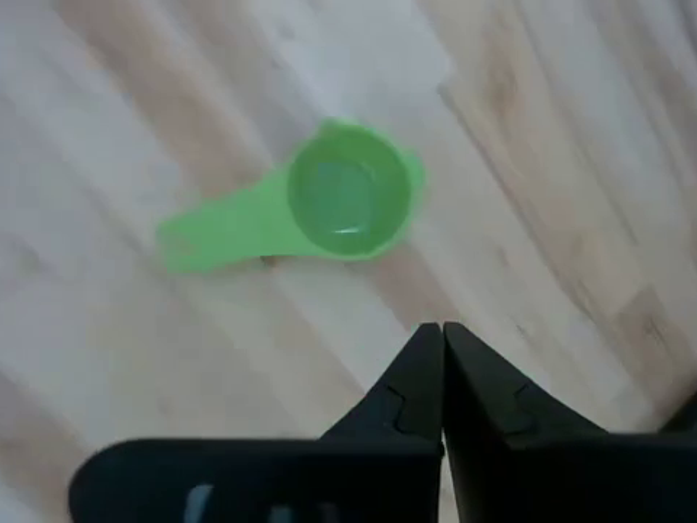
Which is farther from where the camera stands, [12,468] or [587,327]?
[587,327]

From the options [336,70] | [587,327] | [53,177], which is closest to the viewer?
[53,177]

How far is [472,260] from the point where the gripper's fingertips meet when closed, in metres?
0.22

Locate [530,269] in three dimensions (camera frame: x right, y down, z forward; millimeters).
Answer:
(129, 6, 323)

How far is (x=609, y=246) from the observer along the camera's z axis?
0.33 meters

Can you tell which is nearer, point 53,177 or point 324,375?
point 53,177

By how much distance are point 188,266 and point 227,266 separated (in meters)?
0.03

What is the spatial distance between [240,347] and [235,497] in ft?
0.86

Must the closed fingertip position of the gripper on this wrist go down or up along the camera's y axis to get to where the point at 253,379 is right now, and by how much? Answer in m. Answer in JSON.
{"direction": "down", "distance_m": 0.053}

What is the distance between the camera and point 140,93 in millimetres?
267

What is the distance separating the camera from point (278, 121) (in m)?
0.28

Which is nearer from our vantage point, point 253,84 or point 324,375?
point 253,84

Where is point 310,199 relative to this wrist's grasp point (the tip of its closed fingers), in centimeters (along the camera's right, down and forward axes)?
(-4.2, -5.3, 16.4)

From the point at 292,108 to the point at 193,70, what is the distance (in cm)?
5.7

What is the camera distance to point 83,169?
0.868 ft

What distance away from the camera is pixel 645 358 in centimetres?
34.9

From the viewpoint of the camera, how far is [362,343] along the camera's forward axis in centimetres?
30.3

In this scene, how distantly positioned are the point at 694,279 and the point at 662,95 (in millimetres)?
148

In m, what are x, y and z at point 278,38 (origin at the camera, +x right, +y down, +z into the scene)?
(-0.040, -0.130, 0.278)

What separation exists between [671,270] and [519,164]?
16.0cm

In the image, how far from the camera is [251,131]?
0.918ft

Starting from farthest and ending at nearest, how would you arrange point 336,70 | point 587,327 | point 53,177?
1. point 587,327
2. point 336,70
3. point 53,177

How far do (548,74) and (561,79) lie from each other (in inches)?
0.43

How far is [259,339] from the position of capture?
0.29 meters

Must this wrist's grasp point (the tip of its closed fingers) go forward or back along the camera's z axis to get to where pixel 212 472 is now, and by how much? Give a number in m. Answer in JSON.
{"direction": "back", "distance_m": 0.073}

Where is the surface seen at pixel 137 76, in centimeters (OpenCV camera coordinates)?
(-11.4, -10.1, 26.6)

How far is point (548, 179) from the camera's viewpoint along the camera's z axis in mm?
320
